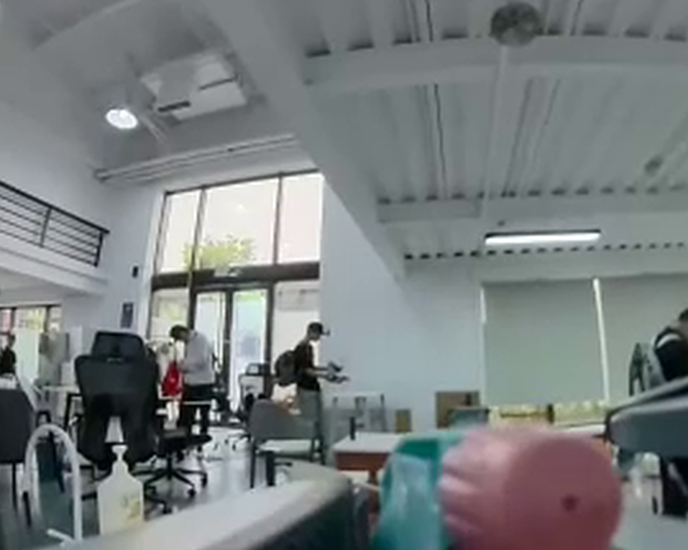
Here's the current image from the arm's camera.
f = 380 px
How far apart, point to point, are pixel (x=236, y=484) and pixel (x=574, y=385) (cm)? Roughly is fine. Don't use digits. four hundred sixty-six centimetres
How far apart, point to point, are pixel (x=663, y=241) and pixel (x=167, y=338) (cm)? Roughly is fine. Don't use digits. eight hundred thirty-seven centimetres
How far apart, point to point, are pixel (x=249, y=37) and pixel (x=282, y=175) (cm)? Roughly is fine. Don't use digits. five hundred sixty-one centimetres
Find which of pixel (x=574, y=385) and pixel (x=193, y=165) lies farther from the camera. pixel (x=193, y=165)
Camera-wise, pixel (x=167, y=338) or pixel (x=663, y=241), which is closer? pixel (x=663, y=241)
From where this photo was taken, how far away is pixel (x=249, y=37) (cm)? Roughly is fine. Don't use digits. one hundred fifty-eight centimetres
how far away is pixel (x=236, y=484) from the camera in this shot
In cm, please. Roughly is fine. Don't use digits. three hundred nineteen centimetres
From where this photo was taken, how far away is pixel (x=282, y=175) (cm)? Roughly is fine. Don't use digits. seven hundred nine centimetres
